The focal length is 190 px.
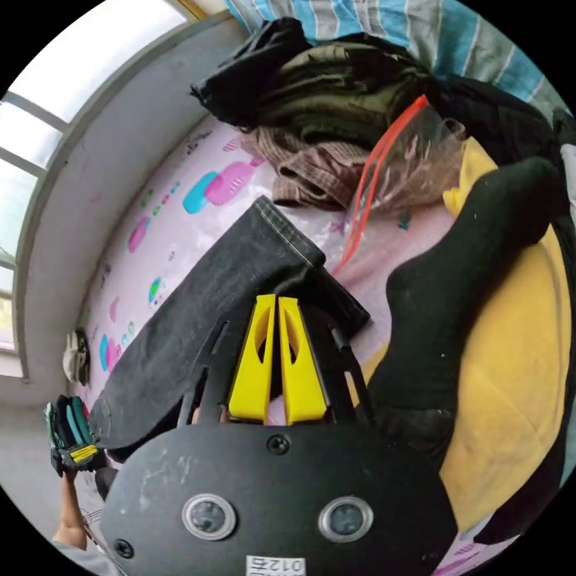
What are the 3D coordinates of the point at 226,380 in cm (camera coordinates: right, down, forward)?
(-2.3, 3.4, 6.4)

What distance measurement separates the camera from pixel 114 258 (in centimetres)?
77.1

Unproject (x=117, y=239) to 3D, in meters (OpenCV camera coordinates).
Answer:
(-0.955, -0.281, 0.816)

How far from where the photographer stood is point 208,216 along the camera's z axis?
52.8 centimetres

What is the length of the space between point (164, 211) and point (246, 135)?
1.493ft

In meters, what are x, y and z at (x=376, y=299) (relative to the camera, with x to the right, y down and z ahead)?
(0.154, 0.018, 0.317)

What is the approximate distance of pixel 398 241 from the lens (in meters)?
0.323

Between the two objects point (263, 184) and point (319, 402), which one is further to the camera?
point (263, 184)

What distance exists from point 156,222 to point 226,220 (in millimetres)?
404

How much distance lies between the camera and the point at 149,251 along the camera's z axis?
0.617 meters

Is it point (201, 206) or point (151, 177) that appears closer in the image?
point (201, 206)

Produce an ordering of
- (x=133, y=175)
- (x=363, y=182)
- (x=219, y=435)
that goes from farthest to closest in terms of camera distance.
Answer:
(x=133, y=175), (x=363, y=182), (x=219, y=435)

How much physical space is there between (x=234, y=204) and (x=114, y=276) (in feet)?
2.489

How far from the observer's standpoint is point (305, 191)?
31.0 cm

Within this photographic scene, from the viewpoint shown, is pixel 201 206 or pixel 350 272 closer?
pixel 350 272

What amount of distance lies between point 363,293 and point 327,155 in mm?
260

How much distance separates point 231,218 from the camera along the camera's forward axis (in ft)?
1.596

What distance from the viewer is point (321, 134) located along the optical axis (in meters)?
0.334

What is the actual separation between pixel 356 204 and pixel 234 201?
1.170 feet

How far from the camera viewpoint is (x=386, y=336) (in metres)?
0.298

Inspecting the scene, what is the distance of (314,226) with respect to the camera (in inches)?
15.47

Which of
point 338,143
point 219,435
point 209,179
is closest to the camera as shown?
point 219,435

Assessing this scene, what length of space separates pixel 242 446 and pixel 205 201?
654 mm
